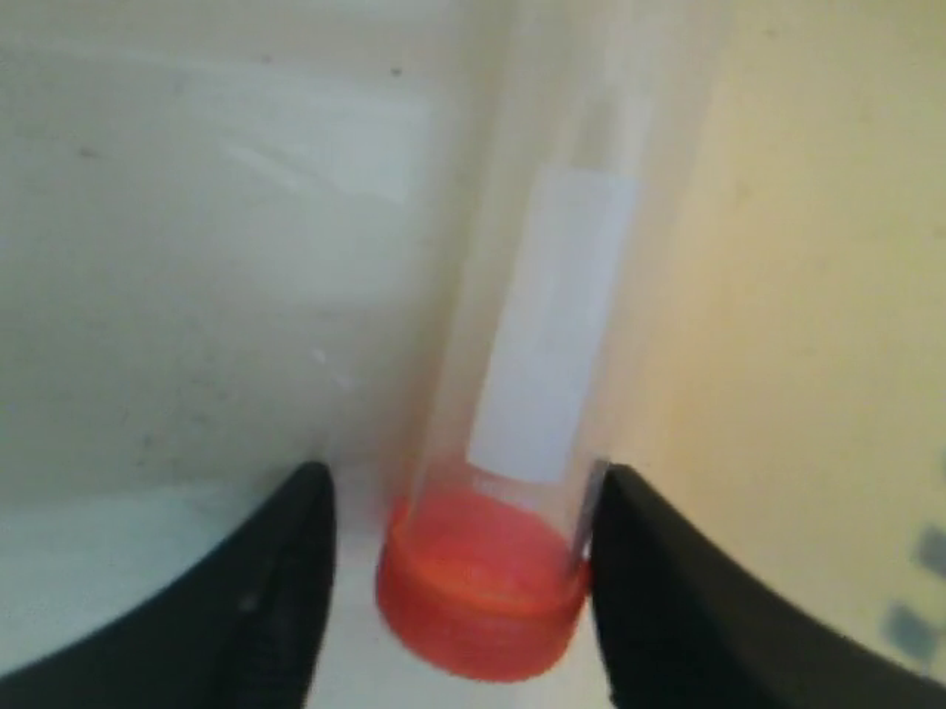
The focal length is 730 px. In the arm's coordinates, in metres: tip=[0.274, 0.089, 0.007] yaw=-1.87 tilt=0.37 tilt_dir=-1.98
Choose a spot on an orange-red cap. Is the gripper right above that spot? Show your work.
Orange-red cap: at (481, 606)
Spot straight below the gripper: (467, 517)
Error right in the picture ≈ -0.007 m
Error up in the picture ≈ 0.002 m
Picture right, in the arm's axes = (cos(yaw), sin(yaw)) = (cos(-1.87), sin(-1.87)) = (-0.295, -0.956)
Picture up, in the arm's axes = (-sin(yaw), cos(yaw)) = (0.956, -0.295)
Move = error right × picture right + error up × picture up = -0.007 × (-0.295, -0.956) + 0.002 × (0.956, -0.295) = (0.004, 0.006) m
New position = tip + move = (0.274, 0.089) + (0.004, 0.006) = (0.278, 0.095) m
Length of the move = √(0.004² + 0.006²) = 0.007 m
Lined up (within 0.02 m)? 0.007 < 0.02, so yes
